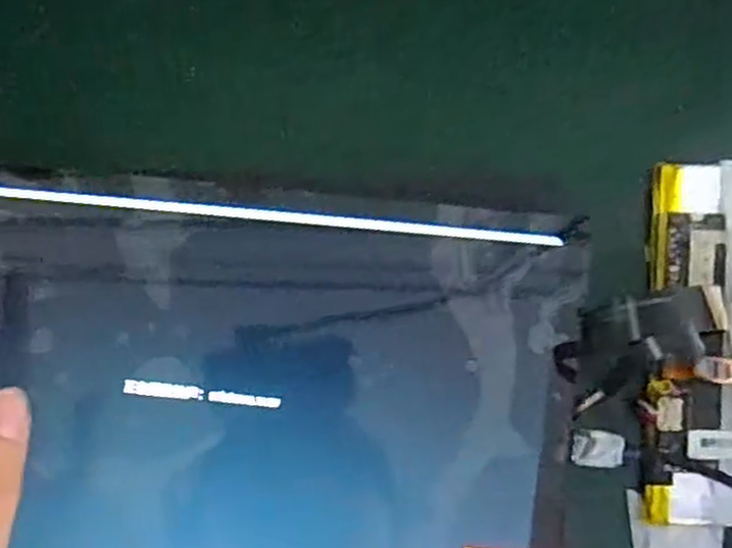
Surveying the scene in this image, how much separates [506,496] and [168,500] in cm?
11.3

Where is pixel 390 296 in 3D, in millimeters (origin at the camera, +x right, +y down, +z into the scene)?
(7, 8, 260)

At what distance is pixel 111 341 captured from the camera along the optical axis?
0.783ft

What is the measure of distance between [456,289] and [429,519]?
0.256ft

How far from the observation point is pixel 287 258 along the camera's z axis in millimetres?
255

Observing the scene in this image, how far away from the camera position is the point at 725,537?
29.3 centimetres

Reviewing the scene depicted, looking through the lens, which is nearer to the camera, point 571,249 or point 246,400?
point 246,400

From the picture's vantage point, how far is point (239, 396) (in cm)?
24.4

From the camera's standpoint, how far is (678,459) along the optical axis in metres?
0.290

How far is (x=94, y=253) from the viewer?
0.791 ft

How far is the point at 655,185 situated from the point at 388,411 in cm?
13.2

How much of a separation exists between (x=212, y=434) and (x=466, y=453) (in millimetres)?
85

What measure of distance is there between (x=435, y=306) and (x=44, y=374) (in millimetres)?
134

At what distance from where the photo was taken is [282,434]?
24.7 centimetres

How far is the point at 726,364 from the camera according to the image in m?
0.297

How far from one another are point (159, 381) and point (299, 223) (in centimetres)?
7.1

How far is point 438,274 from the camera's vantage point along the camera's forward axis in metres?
0.263

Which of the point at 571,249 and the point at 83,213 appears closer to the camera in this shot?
the point at 83,213

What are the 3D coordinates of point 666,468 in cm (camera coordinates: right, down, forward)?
(10.5, 7.2, 29.1)

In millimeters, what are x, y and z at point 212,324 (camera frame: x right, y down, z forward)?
(-52, 16, 246)
